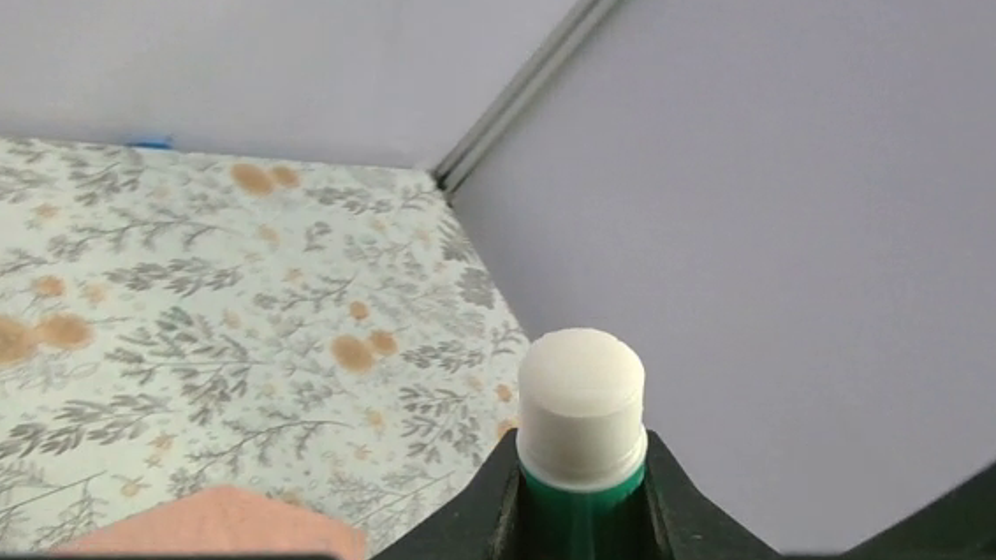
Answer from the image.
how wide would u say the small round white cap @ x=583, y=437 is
1.7 centimetres
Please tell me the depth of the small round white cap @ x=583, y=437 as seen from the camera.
10.5 centimetres
